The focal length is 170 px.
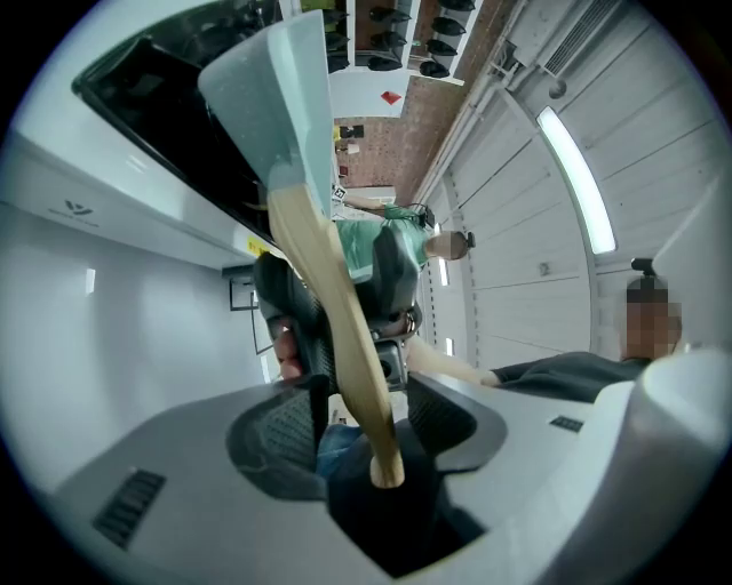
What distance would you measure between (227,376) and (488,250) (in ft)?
9.59

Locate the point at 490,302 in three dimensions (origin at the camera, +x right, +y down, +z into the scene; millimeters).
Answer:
(1861, 151, 2283)

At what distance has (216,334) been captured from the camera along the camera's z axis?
0.16 metres

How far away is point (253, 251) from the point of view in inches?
4.80

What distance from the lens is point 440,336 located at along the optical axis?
3840 millimetres

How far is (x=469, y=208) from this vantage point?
247.4 centimetres

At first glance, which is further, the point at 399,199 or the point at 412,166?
the point at 399,199

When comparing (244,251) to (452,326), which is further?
(452,326)

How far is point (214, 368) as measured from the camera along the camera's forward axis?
5.82 inches

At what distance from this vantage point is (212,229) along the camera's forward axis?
7.6cm

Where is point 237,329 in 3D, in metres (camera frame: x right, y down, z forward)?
(-0.178, 0.052, 0.202)

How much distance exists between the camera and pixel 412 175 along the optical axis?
10.183ft

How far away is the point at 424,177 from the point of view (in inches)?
123.25

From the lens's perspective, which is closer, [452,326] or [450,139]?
[450,139]

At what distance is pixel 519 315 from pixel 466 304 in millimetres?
970

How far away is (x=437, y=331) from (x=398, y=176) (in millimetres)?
3665

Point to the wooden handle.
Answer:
(352, 335)

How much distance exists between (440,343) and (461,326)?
1067 millimetres
